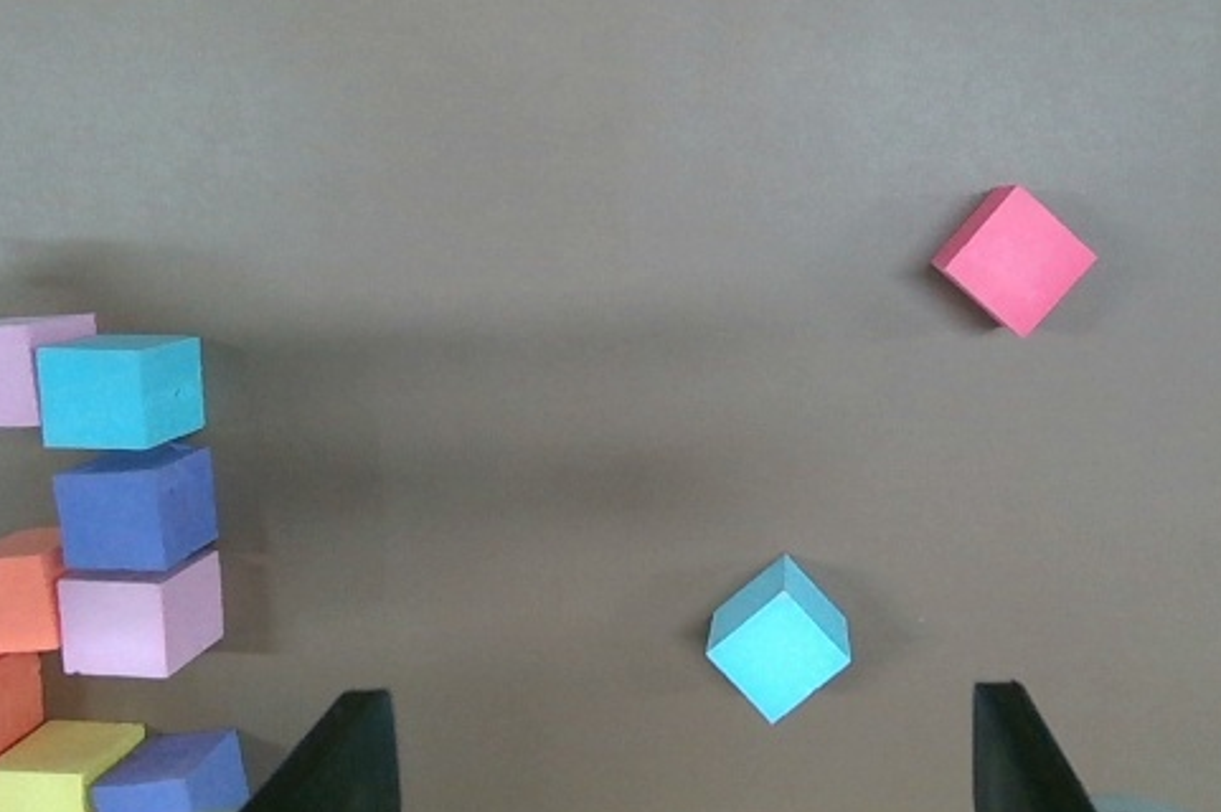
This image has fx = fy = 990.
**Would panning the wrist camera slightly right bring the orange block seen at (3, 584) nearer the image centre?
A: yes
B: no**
B

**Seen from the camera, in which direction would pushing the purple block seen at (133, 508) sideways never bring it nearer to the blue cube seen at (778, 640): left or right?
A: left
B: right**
A

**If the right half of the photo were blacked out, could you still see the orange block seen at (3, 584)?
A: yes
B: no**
A

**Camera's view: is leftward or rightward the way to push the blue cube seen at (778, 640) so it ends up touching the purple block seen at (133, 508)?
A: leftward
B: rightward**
A

